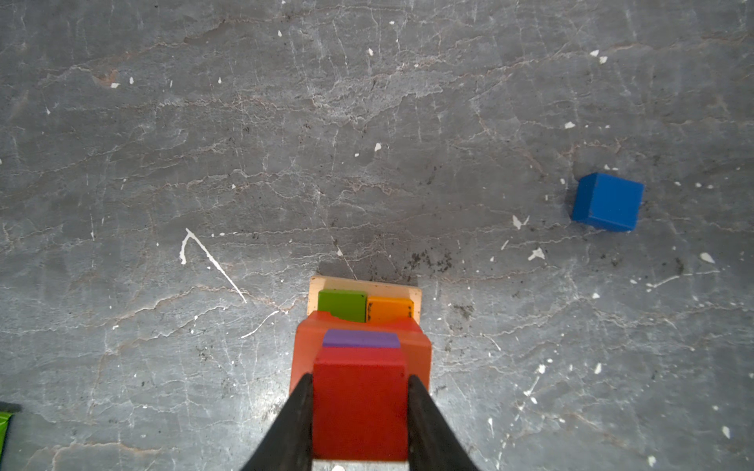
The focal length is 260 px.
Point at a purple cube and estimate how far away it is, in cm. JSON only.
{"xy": [339, 337], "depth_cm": 10.2}
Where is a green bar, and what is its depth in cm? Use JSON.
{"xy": [344, 303], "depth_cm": 15.9}
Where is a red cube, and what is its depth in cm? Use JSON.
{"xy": [359, 429], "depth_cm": 8.2}
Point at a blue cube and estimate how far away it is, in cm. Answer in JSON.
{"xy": [608, 197], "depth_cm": 17.0}
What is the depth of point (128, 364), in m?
0.196
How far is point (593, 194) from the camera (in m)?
0.170
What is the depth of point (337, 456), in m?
0.081
